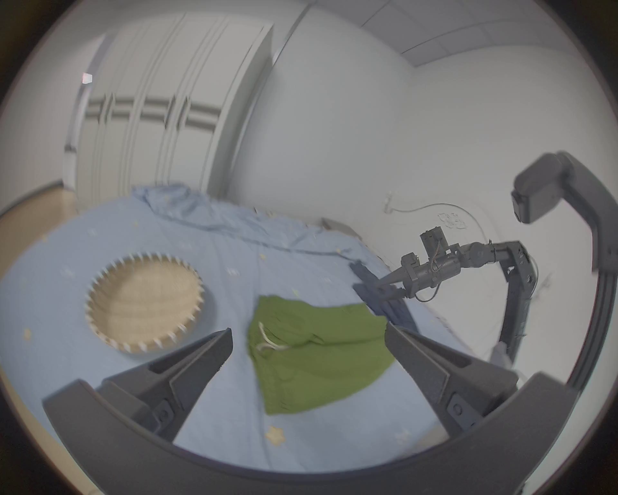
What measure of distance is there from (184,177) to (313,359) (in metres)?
1.414

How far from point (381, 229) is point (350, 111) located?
4.370 feet

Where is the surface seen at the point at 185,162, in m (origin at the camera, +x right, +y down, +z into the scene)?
(-0.911, -0.633, 0.976)

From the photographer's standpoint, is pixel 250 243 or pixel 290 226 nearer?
pixel 250 243

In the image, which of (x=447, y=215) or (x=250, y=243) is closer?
(x=250, y=243)

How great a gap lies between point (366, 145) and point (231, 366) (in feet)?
7.189

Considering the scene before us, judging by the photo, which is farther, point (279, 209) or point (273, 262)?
point (279, 209)

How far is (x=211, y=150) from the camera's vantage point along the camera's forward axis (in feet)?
3.284

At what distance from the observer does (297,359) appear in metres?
0.353

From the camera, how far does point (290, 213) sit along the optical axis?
6.225 feet

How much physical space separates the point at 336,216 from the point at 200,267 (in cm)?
179.9

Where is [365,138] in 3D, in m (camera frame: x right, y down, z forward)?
(0.648, -1.259, 1.665)

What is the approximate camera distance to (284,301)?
0.484 metres

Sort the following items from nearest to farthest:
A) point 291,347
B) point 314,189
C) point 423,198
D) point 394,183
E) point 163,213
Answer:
point 291,347 → point 163,213 → point 423,198 → point 394,183 → point 314,189

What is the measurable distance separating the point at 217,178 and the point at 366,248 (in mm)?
1496

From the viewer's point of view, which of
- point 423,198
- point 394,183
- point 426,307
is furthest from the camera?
point 394,183

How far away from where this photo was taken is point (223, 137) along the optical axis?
1062 millimetres

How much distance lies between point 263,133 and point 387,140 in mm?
1440

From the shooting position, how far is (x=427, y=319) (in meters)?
0.761

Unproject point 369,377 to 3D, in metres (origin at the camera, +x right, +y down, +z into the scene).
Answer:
(0.160, 0.342, 0.359)

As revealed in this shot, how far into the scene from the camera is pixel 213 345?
6.7 centimetres

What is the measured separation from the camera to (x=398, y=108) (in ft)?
5.007

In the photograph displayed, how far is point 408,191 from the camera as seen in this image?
127.1 centimetres
